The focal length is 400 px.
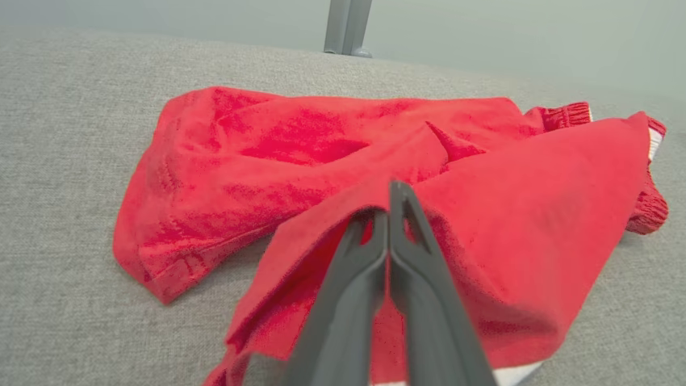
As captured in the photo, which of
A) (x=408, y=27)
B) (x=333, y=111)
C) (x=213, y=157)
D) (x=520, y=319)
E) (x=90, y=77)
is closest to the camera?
(x=520, y=319)

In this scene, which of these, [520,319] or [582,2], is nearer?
[520,319]

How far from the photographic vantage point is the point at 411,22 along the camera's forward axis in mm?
658

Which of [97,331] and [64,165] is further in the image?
[64,165]

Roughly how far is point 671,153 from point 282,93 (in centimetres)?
33.9

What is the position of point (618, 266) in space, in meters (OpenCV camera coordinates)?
(0.149, 0.040, 0.202)

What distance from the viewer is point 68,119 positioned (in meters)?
0.210

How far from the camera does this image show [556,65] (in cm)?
77.5

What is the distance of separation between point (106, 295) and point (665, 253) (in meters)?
0.285

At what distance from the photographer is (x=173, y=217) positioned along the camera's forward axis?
14.3 centimetres

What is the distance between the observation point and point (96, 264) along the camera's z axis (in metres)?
0.154

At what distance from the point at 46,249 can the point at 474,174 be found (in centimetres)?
16.7

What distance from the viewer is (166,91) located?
0.798 ft

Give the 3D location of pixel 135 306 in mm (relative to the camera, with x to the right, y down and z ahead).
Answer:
(-73, 40, 146)

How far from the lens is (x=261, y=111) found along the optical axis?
18.5 centimetres

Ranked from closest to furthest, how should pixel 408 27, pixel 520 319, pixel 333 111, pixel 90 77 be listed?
pixel 520 319 → pixel 333 111 → pixel 90 77 → pixel 408 27

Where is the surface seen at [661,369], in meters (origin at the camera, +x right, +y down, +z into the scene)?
(0.142, 0.079, 0.164)

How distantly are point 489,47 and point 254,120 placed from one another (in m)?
0.670

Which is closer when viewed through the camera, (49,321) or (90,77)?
(49,321)

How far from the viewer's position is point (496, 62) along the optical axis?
0.748 metres

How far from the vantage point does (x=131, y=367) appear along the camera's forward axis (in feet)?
0.435

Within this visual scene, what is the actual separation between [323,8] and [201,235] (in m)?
0.558

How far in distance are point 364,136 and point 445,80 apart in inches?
6.47
